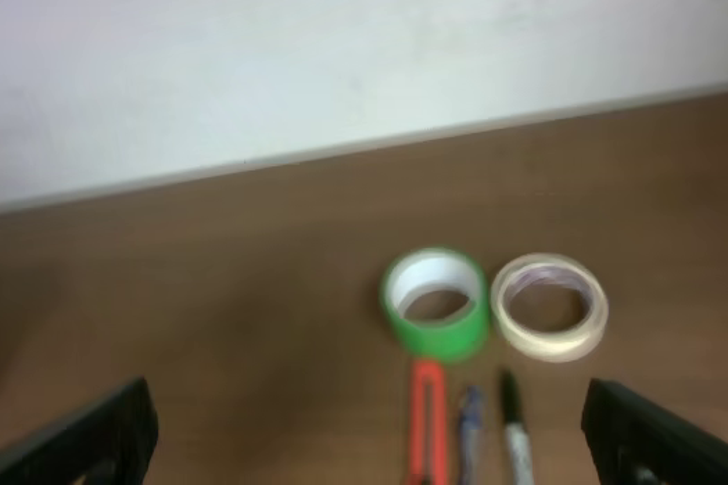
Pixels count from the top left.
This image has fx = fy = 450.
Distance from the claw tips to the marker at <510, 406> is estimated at 29.7 cm.
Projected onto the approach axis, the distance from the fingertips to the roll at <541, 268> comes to 30.3 cm.
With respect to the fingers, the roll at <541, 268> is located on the right.
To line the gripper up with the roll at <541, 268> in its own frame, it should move 15.7 cm to the right and 13.5 cm down.
